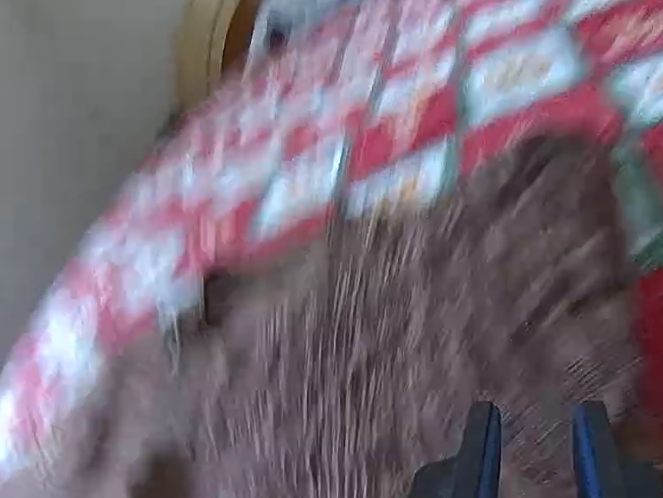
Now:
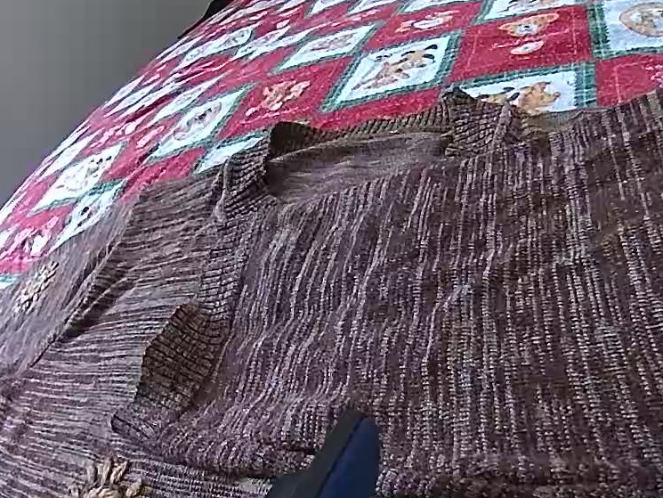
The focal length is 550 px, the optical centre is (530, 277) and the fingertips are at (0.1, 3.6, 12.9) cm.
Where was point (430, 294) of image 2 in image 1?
[314, 399]
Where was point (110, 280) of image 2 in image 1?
[103, 434]
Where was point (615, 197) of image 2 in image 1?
[448, 273]
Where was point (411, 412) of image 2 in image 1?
out of view
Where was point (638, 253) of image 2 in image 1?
[459, 326]
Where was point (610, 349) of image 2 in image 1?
[434, 421]
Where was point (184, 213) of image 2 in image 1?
[150, 365]
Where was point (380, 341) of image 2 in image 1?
[281, 448]
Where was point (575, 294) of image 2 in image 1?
[412, 375]
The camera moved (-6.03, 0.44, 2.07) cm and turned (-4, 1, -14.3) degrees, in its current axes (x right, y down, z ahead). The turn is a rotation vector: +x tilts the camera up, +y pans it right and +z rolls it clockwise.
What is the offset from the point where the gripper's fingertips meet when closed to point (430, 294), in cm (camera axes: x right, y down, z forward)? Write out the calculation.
In image 1: (314, 399)
Lens distortion: too large to triangulate
Depth by eye ≈ 17.4 cm
Right of the camera = (x − centre x) × depth ÷ focal length = (430 − 530) × 17.4 ÷ 550 = -3.2 cm
Down from the camera = (y − centre y) × depth ÷ focal length = (294 − 277) × 17.4 ÷ 550 = 0.5 cm
From the fingertips = (right, down, depth) − fingertips = (-3.2, 0.5, 17.4) − (0.1, 3.6, 12.9) = (-3.3, -3.1, 4.5) cm
Between the fingers? no
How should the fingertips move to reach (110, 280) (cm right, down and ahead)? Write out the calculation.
In image 1: (103, 434)
Lens distortion: too large to triangulate
Depth by eye ≈ 24.5 cm
Right of the camera ≈ -23.9 cm
Down from the camera ≈ 0.2 cm
From the fingertips = (right, down, depth) − fingertips = (-23.9, 0.2, 24.5) − (0.1, 3.6, 12.9) = (-24.0, -3.4, 11.6) cm
Between the fingers? no
